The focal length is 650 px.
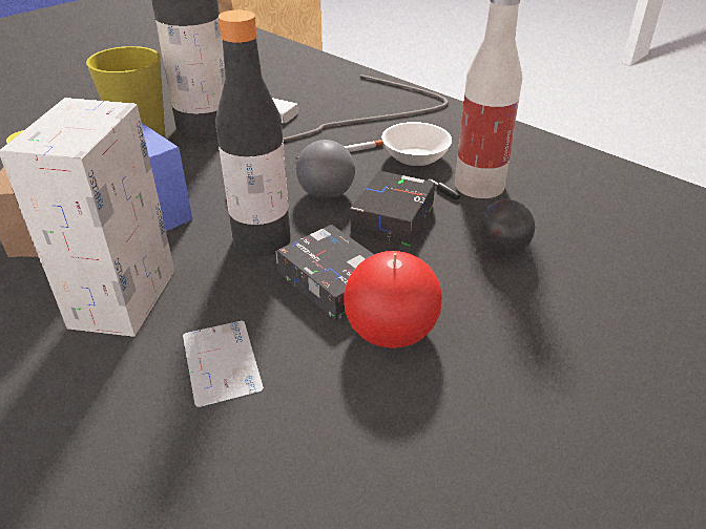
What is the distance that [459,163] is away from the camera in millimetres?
744

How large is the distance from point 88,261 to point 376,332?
23.7cm

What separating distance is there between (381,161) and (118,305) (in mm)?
390

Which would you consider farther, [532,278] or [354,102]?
[354,102]

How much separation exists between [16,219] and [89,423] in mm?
245

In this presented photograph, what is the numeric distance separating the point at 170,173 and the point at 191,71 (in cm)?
19.2

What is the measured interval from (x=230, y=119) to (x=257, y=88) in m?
0.036

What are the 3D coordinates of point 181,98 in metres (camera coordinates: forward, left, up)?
(0.821, 0.215, 0.209)

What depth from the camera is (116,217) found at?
1.708ft

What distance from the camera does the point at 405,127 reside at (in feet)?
2.745

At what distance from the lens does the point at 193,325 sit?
0.585m

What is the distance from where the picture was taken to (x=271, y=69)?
1.048 metres

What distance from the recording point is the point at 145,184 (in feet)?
1.850

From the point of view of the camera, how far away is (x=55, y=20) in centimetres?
122.4

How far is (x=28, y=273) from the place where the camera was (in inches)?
25.35

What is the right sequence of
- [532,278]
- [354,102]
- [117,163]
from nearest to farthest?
[117,163] → [532,278] → [354,102]

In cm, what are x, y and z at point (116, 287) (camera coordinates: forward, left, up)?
(53.9, 19.4, -1.9)

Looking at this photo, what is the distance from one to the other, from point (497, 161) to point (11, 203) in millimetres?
497

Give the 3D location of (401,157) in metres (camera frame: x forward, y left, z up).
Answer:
(0.784, -0.060, 0.130)

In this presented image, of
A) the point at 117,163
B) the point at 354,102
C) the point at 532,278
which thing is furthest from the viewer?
the point at 354,102

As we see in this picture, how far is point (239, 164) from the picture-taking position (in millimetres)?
598
